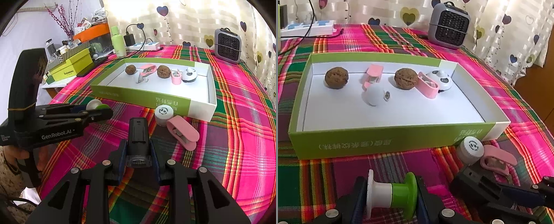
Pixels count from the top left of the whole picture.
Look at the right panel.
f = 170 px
As for the point at (516, 129) and the point at (304, 130), the farther away is the point at (516, 129).
The estimated depth of the white ball seen at (376, 94) from the camera is 0.18 meters.
The direct distance between the grey heater seen at (449, 25) and the power strip seen at (304, 27) works out to 0.38 meters.
Measured from the camera, the grey heater seen at (449, 25) is 0.44 meters away.
From where the picture was taken, the green tray seen at (389, 141) is about 0.14 meters away.
Of the power strip seen at (304, 27) and the point at (498, 178), the more remote from the camera is the power strip seen at (304, 27).
In camera coordinates, the point at (425, 222) has a depth of 0.07 meters.
For the point at (513, 164) versus the point at (519, 161), closer to the camera is the point at (513, 164).
